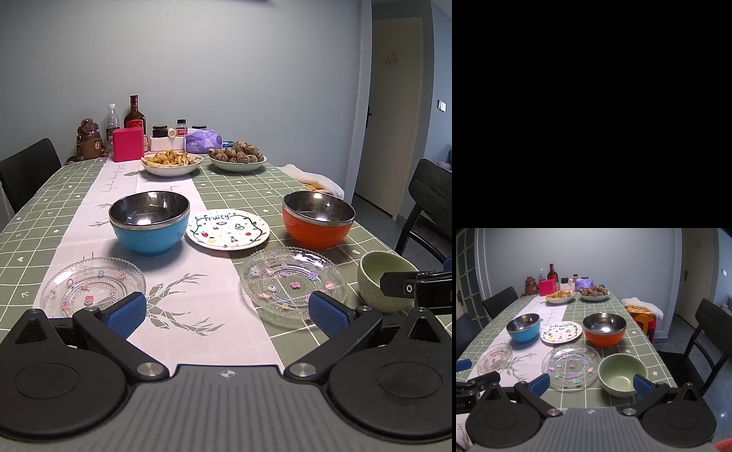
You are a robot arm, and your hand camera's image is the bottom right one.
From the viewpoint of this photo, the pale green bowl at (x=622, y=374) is 28.2 cm away.
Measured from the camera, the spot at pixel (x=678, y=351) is 142.0 cm away.
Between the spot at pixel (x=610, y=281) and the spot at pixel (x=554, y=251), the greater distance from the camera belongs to the spot at pixel (x=610, y=281).
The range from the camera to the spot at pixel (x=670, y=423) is 4.2 cm.
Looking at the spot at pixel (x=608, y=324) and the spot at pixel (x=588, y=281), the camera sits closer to the spot at pixel (x=608, y=324).
